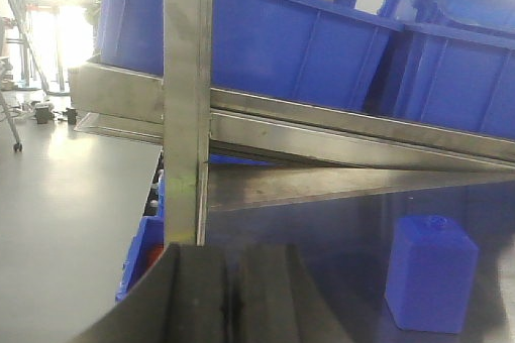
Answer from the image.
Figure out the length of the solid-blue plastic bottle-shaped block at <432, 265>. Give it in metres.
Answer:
0.080 metres
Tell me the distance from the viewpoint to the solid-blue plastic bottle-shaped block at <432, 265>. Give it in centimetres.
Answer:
33.4 centimetres
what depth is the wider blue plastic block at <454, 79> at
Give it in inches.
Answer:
29.6 inches
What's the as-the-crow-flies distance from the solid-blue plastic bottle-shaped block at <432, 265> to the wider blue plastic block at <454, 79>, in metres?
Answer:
0.508 metres
